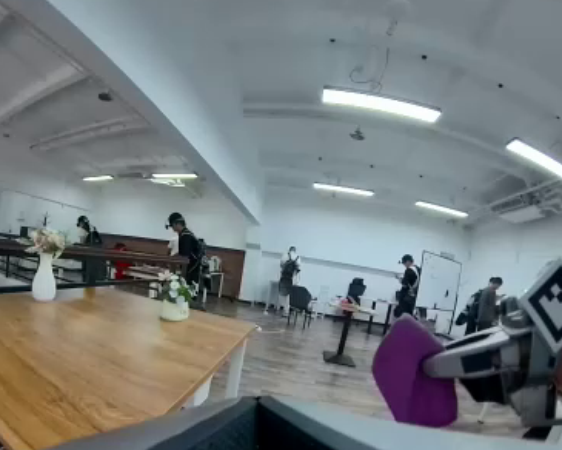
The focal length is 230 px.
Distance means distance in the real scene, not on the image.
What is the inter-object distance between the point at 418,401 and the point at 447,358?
2.70 inches

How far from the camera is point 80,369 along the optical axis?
0.316m

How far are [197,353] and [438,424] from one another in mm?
601

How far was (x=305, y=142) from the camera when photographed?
14.507 feet

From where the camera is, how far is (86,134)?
414.2 centimetres

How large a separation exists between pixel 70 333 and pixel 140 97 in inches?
68.55

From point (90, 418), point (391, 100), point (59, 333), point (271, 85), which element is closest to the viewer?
point (90, 418)

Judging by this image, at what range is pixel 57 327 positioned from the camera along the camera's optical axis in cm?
45.8

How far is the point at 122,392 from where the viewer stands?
29.7cm

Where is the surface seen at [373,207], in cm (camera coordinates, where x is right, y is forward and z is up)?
(231.8, 586.3, 49.2)

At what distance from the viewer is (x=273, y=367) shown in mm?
2166

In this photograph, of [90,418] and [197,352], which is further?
[197,352]

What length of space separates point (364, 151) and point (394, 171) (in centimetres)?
97.5

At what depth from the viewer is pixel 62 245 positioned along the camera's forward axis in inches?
27.39

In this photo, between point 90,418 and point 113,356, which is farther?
point 113,356

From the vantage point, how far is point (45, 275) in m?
0.646

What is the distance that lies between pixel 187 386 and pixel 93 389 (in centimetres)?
19.6

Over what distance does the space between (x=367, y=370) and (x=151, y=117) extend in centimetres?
358.4

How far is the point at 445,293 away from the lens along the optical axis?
12.066 ft

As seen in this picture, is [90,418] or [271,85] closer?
[90,418]

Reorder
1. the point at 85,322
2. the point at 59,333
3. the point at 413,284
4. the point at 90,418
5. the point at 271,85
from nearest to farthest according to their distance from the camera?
the point at 90,418 < the point at 59,333 < the point at 85,322 < the point at 271,85 < the point at 413,284

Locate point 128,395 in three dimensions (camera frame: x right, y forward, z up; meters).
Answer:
(-0.280, 0.295, -0.305)

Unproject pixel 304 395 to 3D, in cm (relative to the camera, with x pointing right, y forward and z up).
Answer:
(24.5, 168.8, -146.5)
